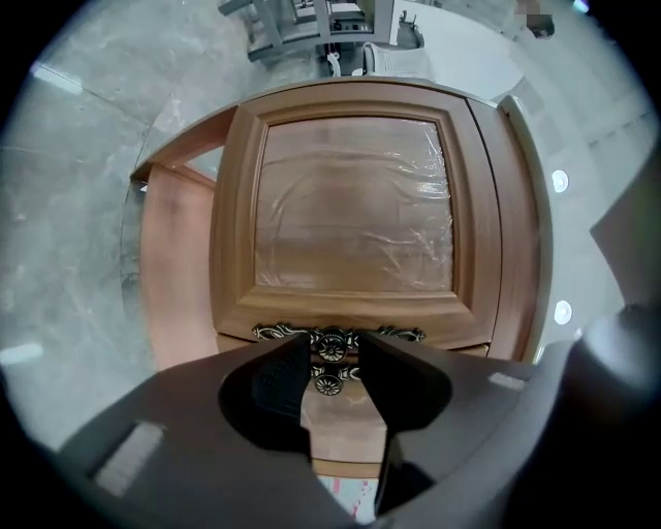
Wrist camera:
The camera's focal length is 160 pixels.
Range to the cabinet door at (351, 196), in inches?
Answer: 4.6 in
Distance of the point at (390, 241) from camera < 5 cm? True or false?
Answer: false
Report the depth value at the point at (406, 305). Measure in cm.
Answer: 11.2 cm
